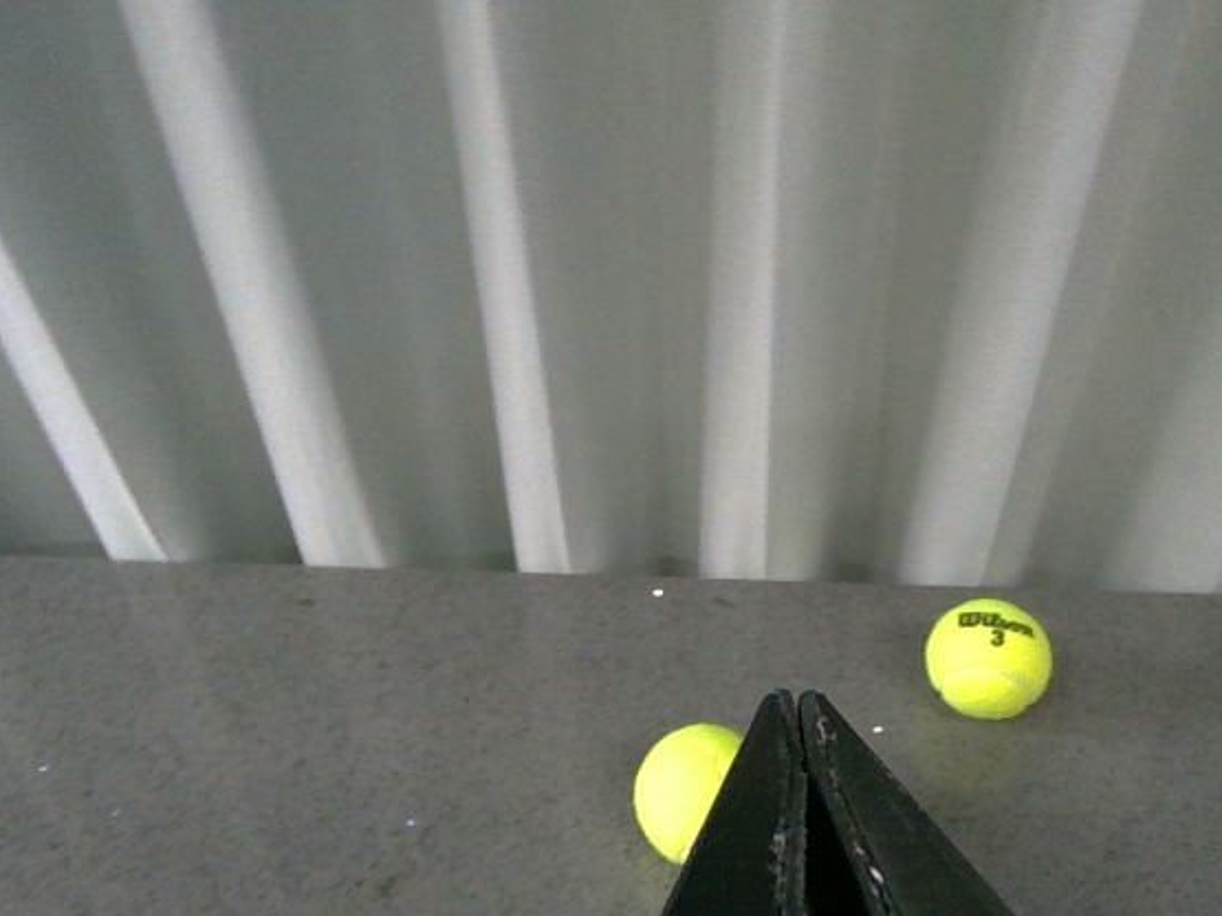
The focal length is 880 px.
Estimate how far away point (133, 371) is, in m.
0.55
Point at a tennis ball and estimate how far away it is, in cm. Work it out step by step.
Pixel: (989, 650)
Endpoints: (925, 659), (1051, 659)
Span in pixels = 1051 − 925 = 126 px
Actual span ≈ 6.9 cm
Distance from the camera = focal length × actual span / span in pixels = 880 × 6.9 / 126 = 48.2 cm
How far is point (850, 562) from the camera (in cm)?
64.1
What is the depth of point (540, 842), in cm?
43.7
